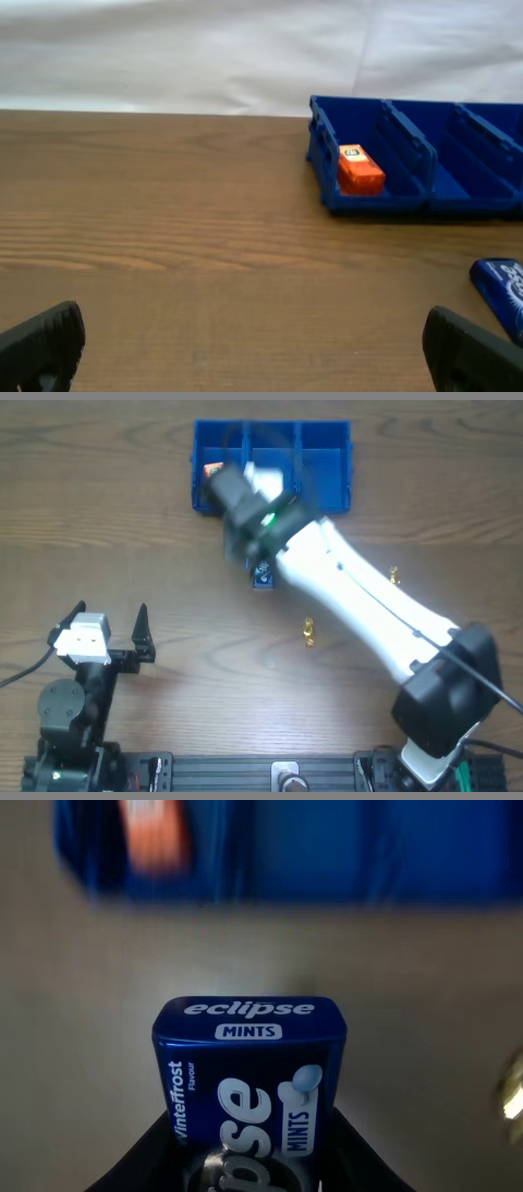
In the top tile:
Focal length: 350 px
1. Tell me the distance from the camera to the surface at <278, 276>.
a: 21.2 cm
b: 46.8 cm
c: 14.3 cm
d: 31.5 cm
d
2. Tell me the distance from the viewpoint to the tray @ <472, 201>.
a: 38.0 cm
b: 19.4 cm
a
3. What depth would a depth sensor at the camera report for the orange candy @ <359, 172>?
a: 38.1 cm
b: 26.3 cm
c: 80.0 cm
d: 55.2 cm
a
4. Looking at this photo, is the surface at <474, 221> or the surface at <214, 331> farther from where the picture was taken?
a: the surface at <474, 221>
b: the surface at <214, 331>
a
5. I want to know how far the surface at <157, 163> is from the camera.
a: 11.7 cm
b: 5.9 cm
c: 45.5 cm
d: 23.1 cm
c
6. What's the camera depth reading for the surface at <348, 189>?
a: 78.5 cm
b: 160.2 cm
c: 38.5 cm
c
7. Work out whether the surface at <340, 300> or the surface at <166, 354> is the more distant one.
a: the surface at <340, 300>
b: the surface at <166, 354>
a
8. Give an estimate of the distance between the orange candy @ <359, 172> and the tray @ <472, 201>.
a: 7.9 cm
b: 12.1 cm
b
